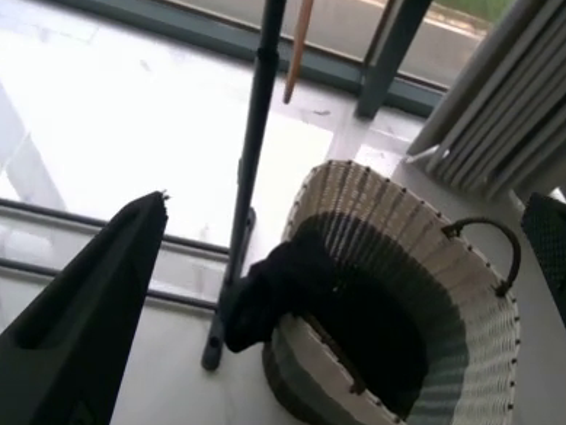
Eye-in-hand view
Does the surface at x=204, y=424 fall at a range of less than 50cm from the camera? Reply YES or NO.
NO
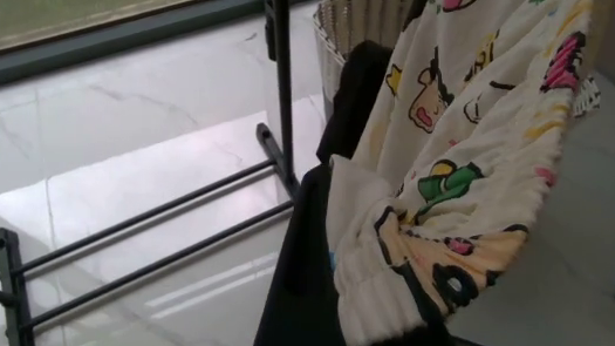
Does the surface at x=572, y=225 fall at a range of less than 220cm from the camera? Reply YES or NO.
YES
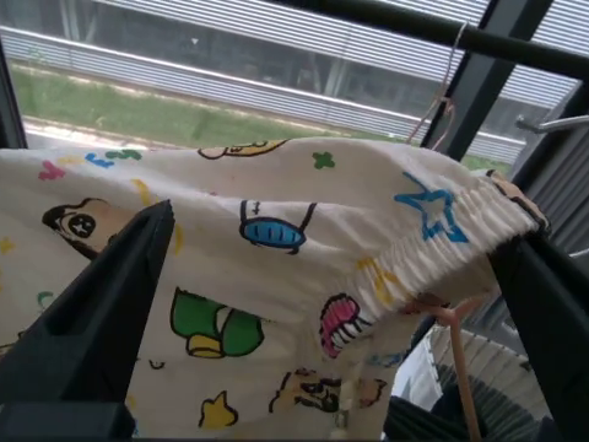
Does the surface at x=234, y=64 fall at a range of less than 200cm from the camera? Reply YES or NO.
YES
